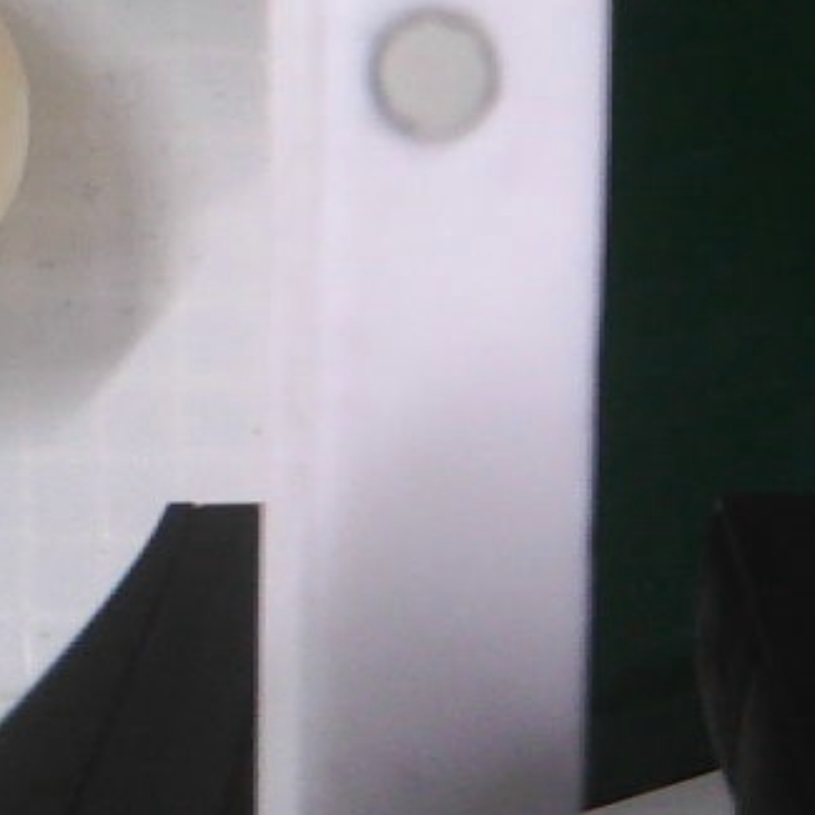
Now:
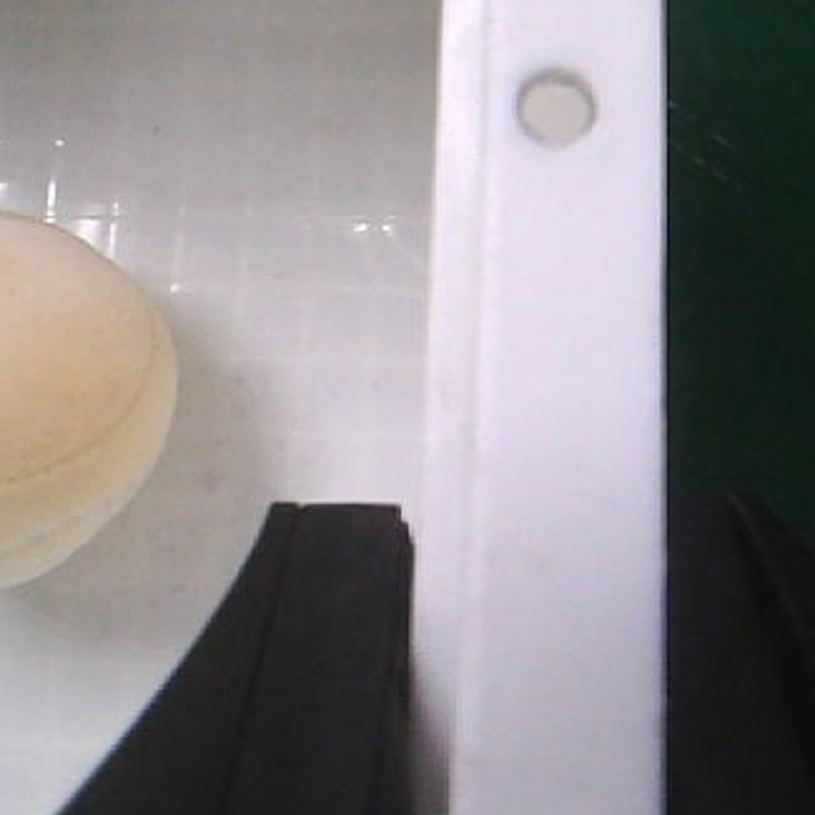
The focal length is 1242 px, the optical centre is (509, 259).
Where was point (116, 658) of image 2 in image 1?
[5, 379]
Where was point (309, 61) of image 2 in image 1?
out of view
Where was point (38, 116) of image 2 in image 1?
out of view
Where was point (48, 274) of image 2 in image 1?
out of view
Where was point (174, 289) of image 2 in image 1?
out of view
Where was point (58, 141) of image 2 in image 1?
out of view
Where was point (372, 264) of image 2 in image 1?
out of view
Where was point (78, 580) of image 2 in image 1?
out of view
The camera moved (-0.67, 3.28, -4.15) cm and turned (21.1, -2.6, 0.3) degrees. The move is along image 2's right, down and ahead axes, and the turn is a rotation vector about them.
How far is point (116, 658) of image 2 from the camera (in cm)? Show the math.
Match in image 1: (5, 379)
Lens distortion: small
Corrected for the turn = (5, 379) rotated by (-21.1, 2.6, -0.3) degrees = (20, 877)
Shift in y = 877 - 658 = 219 px
Pixels from centre = 877 - 259 = 618 px
Depth = (focal length * move down - pixels from centre * move ahead) / shift = (1242 * 3.28 - 618 * (-4.15)) / 219 = (4073.76 - (-2564.7)) / 219 = 6638.46 / 219 = 30.3 cm
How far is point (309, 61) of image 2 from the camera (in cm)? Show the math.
Match in image 1: out of view, so can't triangulate
Depth: about 33.4 cm
